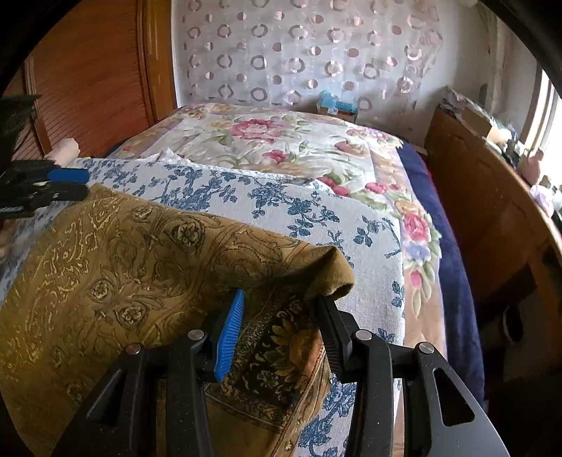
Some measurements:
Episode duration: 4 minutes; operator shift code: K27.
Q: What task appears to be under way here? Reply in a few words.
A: Folding or spreading out cloth
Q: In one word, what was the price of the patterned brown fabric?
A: Unknown
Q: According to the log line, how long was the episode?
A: The episode lasted 4 minutes.
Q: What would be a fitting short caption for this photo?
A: Robot grippers handling patterned fabric
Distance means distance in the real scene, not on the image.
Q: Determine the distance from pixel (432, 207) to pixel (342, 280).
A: 82.3 cm
